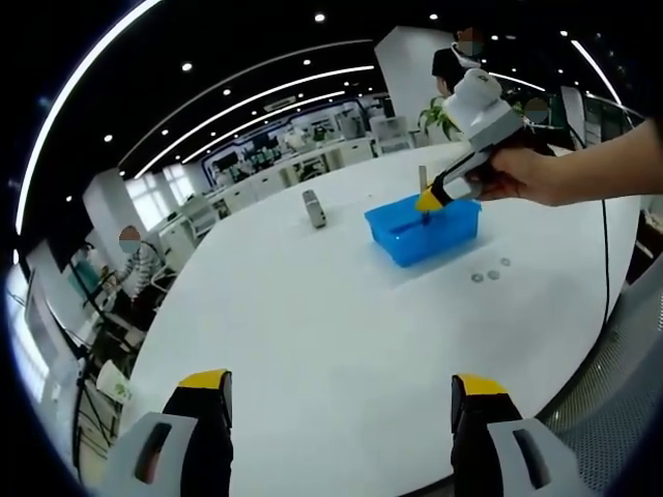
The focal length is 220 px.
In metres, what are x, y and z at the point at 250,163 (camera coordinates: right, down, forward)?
(-2.344, -2.646, 4.642)

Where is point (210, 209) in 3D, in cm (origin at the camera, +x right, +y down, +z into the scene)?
(-174.3, -77.6, 240.5)

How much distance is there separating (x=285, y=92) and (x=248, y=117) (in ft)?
3.769

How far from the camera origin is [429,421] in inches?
5.59

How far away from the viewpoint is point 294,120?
14.672 feet

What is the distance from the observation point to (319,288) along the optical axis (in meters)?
0.328

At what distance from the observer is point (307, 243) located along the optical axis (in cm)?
46.1

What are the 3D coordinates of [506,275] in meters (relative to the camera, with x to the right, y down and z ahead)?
(0.214, 0.009, 0.232)

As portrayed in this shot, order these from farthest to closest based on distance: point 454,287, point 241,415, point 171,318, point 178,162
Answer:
point 178,162 → point 171,318 → point 454,287 → point 241,415

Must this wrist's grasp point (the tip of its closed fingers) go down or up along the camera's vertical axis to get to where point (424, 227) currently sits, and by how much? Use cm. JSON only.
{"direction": "up", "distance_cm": 11.5}

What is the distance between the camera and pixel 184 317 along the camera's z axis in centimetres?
38.2

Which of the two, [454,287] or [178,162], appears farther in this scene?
[178,162]

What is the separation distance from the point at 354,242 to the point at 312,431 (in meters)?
0.319

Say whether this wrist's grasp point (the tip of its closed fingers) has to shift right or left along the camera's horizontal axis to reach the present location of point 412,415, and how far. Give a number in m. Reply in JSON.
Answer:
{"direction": "right", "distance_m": 0.056}

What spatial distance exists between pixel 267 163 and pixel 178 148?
2.738m

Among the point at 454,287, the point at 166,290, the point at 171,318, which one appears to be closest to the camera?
the point at 454,287

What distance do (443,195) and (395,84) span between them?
12.489 ft

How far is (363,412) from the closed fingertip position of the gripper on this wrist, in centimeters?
9.0

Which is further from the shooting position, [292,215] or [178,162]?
[178,162]

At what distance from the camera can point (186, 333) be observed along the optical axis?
0.333m

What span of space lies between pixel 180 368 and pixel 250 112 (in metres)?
6.105

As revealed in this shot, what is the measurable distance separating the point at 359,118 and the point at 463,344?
11.771 feet

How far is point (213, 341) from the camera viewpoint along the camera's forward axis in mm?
297

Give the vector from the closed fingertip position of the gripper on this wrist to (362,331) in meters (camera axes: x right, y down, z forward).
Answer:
(0.017, 0.014, 0.128)

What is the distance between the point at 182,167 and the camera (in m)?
4.270

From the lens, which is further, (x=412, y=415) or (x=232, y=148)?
(x=232, y=148)

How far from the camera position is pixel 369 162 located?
100.2 cm
